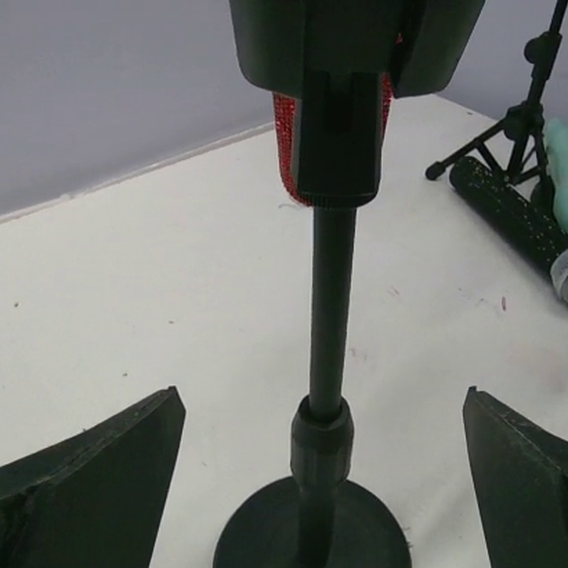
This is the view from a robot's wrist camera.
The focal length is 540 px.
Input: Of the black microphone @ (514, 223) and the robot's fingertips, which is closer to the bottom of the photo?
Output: The robot's fingertips are nearer the bottom of the photo than the black microphone @ (514, 223).
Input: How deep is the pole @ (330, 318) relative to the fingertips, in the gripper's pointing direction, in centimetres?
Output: About 2.5 cm along the axis.
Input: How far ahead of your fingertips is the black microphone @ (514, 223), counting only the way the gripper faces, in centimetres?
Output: Around 33.7 cm forward.
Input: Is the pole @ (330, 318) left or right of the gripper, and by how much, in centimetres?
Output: Something like 0.2 cm to the right.
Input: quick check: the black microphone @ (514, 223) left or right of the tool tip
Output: Hmm, right.
